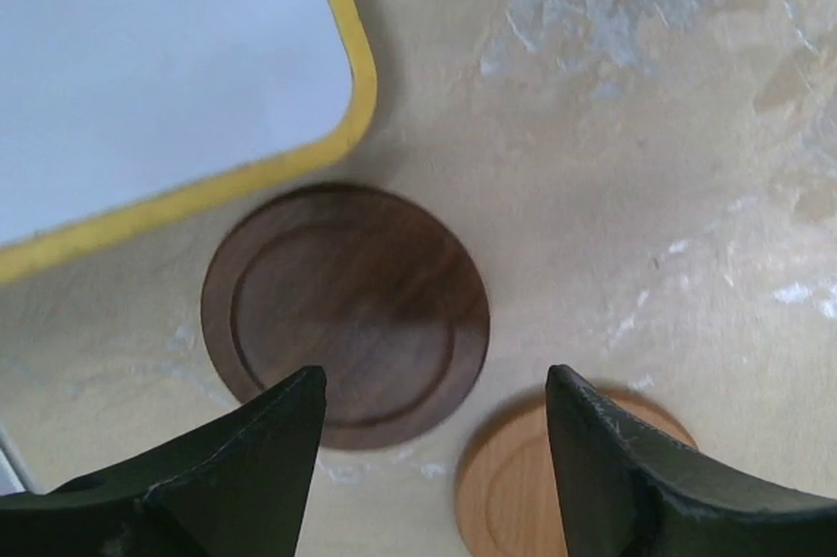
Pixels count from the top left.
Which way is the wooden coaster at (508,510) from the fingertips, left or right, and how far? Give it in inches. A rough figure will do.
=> right by 1
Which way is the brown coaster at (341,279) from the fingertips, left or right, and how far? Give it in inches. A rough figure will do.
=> left by 1
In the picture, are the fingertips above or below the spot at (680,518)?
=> above
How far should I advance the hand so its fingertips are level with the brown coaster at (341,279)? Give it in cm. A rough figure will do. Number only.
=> 3
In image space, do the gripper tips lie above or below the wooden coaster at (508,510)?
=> above
